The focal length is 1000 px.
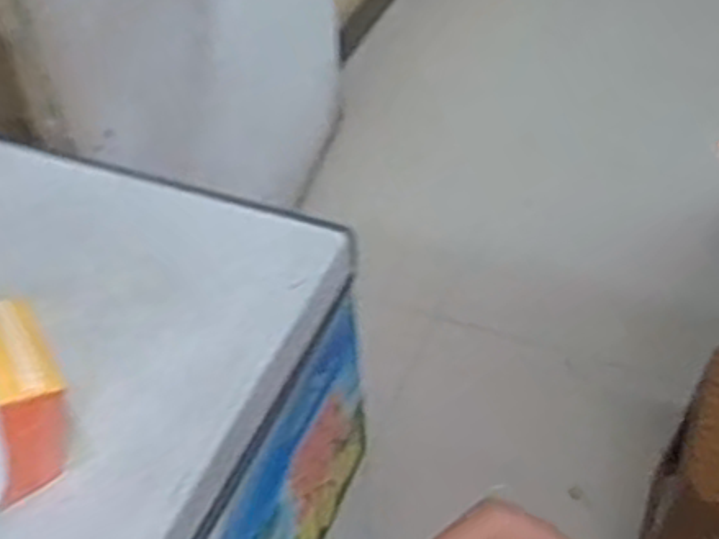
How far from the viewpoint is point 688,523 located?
1.42 m

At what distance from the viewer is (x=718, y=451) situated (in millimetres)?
1234

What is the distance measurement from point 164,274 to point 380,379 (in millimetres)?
1031

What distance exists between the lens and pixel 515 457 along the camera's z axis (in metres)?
1.85

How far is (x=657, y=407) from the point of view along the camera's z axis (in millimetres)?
1879

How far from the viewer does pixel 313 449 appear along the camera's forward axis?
3.150ft

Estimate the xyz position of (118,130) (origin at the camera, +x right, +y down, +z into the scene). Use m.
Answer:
(-0.314, -0.182, 1.397)

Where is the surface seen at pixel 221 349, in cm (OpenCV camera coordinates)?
(-10.6, 6.6, 81.4)

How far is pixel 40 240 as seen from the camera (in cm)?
88.4

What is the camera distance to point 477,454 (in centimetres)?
182.2

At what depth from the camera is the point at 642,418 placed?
1869 millimetres

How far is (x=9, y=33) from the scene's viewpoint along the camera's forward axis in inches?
46.05

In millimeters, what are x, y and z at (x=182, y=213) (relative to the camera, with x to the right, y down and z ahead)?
(-152, -47, 918)
